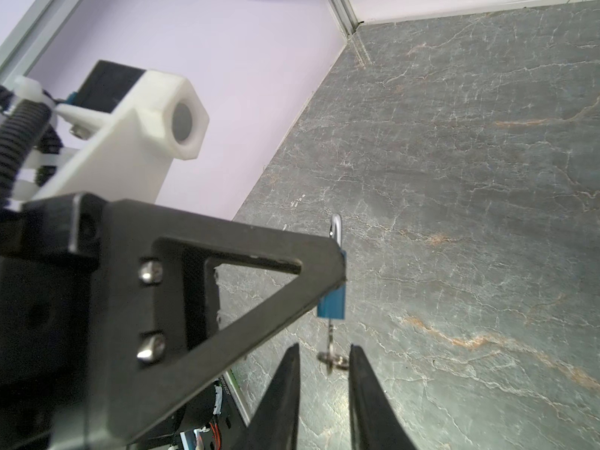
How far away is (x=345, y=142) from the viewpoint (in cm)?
47.3

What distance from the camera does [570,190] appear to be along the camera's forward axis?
24.0 centimetres

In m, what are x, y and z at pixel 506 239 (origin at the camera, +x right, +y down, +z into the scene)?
(0.231, 0.015, 0.262)

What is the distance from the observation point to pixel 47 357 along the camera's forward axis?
2.88 inches

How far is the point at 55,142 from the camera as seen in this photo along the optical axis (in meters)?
0.127

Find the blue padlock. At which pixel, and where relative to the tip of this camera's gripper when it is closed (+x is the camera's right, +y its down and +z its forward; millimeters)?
(333, 300), offset (5, -21, -2)

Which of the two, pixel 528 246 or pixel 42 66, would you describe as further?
pixel 42 66

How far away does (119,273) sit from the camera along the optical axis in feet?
0.272

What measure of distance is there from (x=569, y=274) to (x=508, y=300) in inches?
2.26

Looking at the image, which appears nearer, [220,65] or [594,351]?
[594,351]

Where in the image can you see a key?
(330, 335)

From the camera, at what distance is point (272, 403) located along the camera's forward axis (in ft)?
0.236

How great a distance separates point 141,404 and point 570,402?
12.28 inches

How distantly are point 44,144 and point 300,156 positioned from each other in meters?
0.444

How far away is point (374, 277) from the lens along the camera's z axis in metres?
0.343

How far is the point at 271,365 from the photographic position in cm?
8.4

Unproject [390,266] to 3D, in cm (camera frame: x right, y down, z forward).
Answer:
(12.5, 5.2, 33.3)

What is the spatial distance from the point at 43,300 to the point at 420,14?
0.661 m
